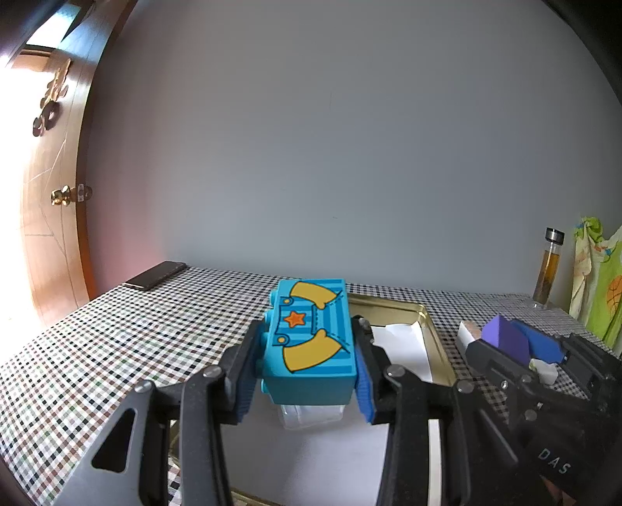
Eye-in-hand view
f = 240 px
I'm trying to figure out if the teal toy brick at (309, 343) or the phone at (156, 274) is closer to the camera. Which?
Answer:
the teal toy brick
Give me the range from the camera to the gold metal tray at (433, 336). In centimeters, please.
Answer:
23.9 centimeters
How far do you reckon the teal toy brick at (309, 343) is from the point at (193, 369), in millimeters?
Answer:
191 millimeters
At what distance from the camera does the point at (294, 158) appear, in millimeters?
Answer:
471 millimeters
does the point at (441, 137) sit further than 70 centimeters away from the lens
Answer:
no
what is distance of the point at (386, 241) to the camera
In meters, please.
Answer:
0.496 meters
